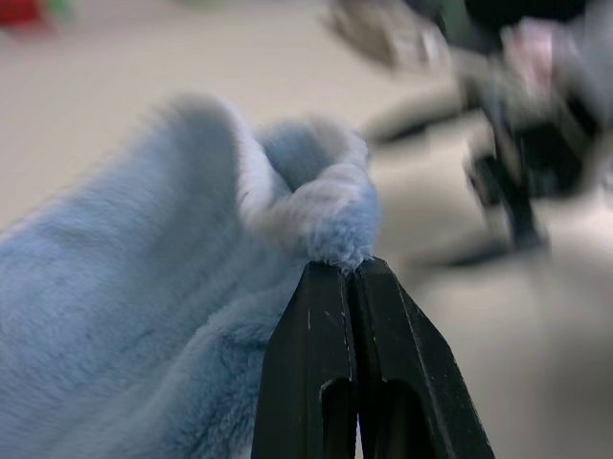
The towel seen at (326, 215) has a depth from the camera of 8.2 centimetres.
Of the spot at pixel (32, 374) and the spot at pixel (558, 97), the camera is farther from the spot at pixel (558, 97).
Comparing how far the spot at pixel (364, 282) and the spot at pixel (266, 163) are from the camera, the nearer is the spot at pixel (364, 282).
